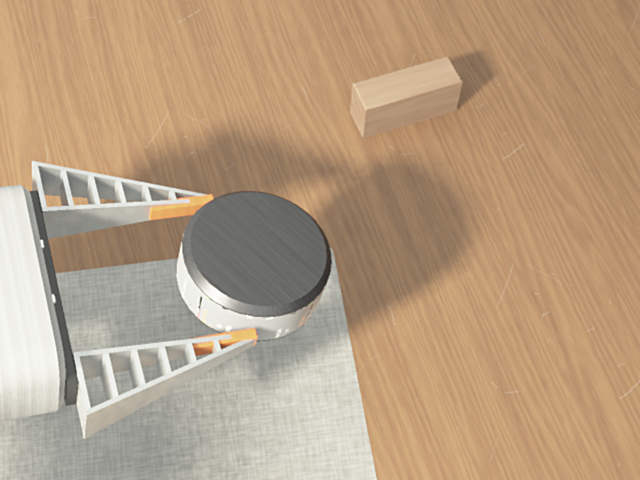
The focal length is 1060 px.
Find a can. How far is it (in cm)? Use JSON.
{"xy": [253, 264], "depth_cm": 58.3}
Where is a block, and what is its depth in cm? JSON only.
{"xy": [405, 97], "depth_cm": 75.9}
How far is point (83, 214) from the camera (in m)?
0.591
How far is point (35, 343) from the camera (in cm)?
51.4
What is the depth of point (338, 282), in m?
0.720
